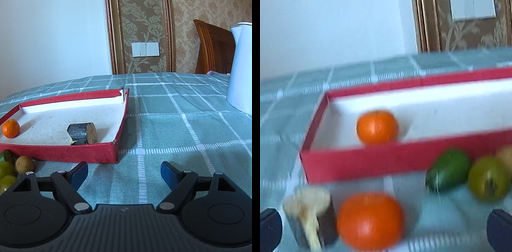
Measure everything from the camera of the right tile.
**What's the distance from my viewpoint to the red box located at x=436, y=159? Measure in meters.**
roughly 0.250m

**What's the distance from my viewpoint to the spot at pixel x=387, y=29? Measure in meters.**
roughly 0.979m

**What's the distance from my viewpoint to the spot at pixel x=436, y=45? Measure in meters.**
roughly 0.950m

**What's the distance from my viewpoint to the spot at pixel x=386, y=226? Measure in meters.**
roughly 0.186m

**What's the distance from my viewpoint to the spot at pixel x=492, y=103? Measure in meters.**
roughly 0.398m

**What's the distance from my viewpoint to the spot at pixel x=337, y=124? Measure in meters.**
roughly 0.401m

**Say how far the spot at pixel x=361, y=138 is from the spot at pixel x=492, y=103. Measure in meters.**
roughly 0.187m

